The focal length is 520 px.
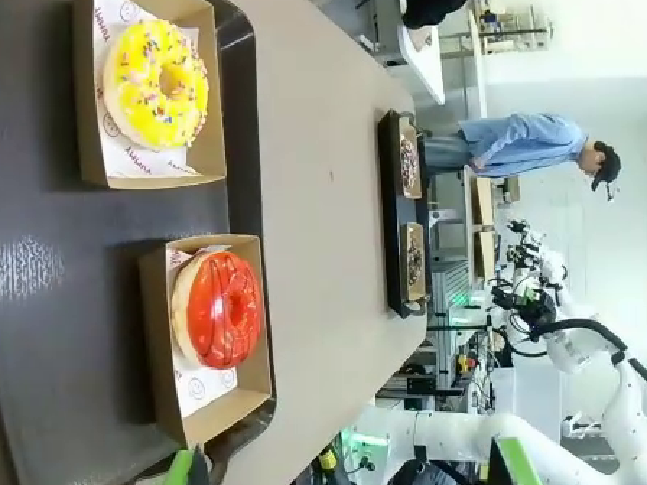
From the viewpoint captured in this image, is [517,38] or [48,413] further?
[517,38]

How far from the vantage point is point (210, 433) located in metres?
0.367

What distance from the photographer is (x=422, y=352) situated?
2.757 metres

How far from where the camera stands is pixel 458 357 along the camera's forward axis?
281.8 cm

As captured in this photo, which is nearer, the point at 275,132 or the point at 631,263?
the point at 275,132

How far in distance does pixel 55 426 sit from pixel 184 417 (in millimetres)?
115

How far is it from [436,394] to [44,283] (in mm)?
2735

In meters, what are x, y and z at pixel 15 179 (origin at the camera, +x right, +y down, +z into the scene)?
(-0.176, -0.039, 0.261)

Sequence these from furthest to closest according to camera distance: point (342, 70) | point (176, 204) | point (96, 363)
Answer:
point (342, 70)
point (176, 204)
point (96, 363)

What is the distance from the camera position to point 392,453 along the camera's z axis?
1106 mm

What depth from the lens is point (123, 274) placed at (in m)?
0.341

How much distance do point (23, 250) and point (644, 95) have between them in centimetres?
489.9

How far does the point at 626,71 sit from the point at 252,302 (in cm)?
462.3

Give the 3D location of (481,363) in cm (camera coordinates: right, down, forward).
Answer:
(97.0, 73.7, 305.2)

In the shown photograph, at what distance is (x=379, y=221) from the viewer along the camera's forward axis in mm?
906

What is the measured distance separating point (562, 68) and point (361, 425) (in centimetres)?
407.0

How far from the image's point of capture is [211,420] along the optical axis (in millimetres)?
382

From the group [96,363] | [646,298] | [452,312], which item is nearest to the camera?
[96,363]

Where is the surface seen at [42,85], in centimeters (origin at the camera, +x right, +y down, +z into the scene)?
(-17.2, -9.8, 27.9)

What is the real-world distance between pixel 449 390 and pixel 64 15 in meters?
2.767

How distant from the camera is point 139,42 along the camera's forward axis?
305mm

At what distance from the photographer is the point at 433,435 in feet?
3.545

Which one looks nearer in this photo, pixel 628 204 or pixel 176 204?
pixel 176 204
